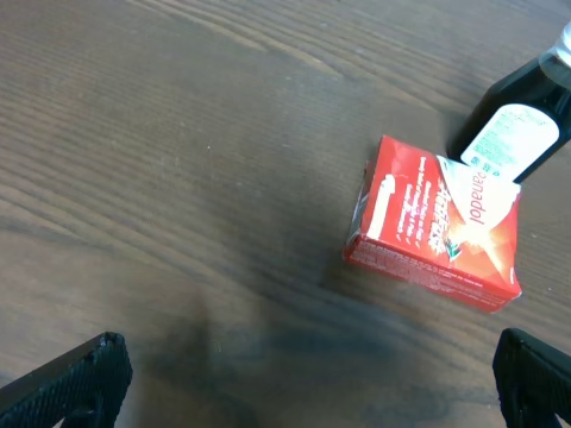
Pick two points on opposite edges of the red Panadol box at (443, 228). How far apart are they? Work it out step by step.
Physical span ~ 7.1 cm
Opposite edges: (424, 285), (466, 167)
Span in the image = sqrt((466 - 424)**2 + (285 - 167)**2) = 125 px
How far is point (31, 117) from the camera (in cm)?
22.3
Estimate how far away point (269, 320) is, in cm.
19.0
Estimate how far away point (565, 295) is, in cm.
22.7
